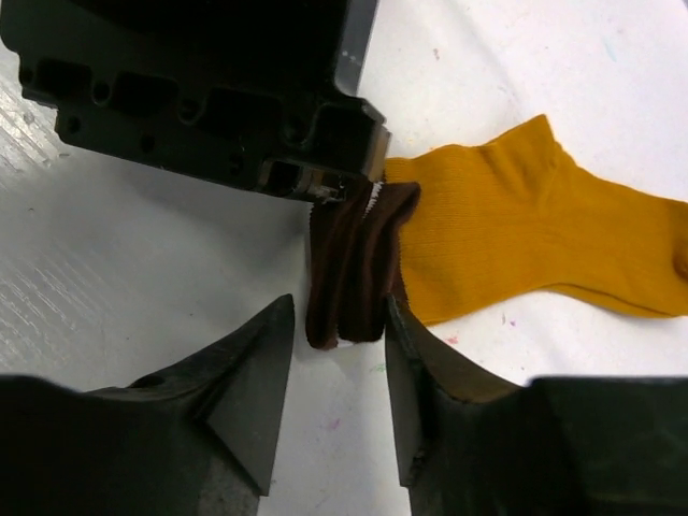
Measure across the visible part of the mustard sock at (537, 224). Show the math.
Physical size ≈ 9.2 cm
Endpoints: (534, 118), (540, 288)
Apparent size = √((540 - 534)² + (288 - 118)²) = 170 px
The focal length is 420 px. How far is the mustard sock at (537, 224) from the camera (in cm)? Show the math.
Distance from the camera = focal length × physical size / apparent size = 420 × 9.2 / 170 = 22.7 cm
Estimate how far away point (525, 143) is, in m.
0.23
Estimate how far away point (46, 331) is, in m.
0.12
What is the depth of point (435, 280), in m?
0.18
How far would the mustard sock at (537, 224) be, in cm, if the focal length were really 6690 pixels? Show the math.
Distance from the camera = focal length × physical size / apparent size = 6690 × 9.2 / 170 = 362.0 cm
